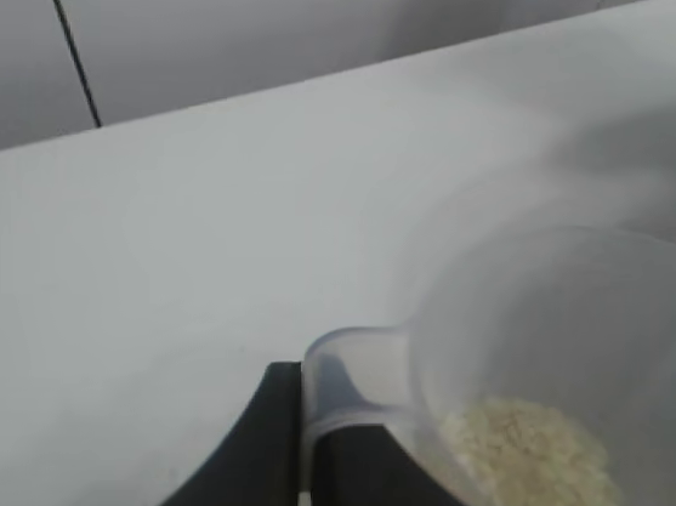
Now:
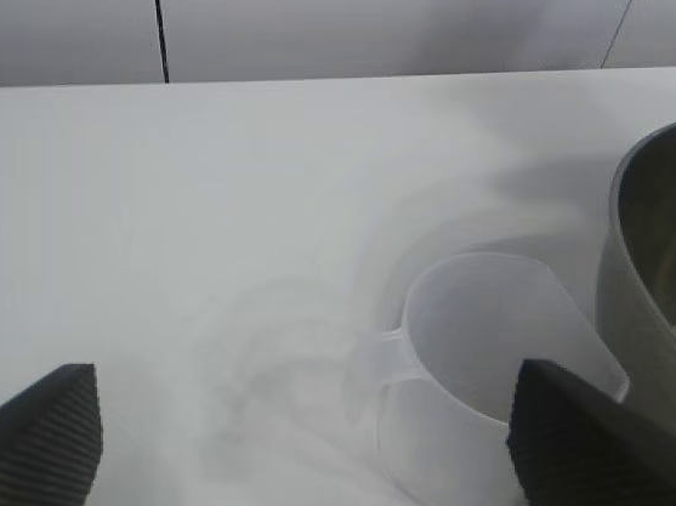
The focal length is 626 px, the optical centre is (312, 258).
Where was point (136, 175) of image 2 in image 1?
[82, 271]
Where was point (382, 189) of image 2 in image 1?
[406, 222]
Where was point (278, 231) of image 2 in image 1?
[284, 307]
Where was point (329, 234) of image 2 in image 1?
[353, 297]
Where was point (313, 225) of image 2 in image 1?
[328, 288]
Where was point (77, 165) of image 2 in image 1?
[2, 274]
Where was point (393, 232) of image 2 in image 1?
[437, 275]
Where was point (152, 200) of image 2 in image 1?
[107, 301]
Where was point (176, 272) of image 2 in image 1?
[154, 398]
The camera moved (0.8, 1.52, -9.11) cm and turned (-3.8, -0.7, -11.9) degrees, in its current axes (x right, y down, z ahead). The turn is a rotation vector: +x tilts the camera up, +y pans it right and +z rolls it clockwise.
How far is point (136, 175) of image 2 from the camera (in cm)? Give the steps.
In image 1: (82, 271)
Lens distortion: small
With the camera's turn undone = (82, 271) rotated by (3.8, 0.7, 11.9) degrees = (96, 183)
Parallax in x = 96 - 136 = -40 px
Pixels from centre = 96 - 312 = -216 px
Depth = (focal length * move right - pixels from centre * move ahead) / parallax = (626 * 0.8 - (-216) * (-9.11)) / (-40) = (500.8 - 1967.76) / (-40) = -1466.96 / (-40) = 36.7 cm
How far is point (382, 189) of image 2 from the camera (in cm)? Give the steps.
In image 1: (406, 222)
Lens distortion: small
With the camera's turn undone = (406, 222) rotated by (3.8, 0.7, 11.9) degrees = (424, 201)
Parallax in x = 424 - 382 = 42 px
Pixels from centre = 424 - 312 = 112 px
Depth = (focal length * move right - pixels from centre * move ahead) / parallax = (626 * 0.8 - 112 * (-9.11)) / 42 = (500.8 - (-1020.32)) / 42 = 1521.12 / 42 = 36.2 cm
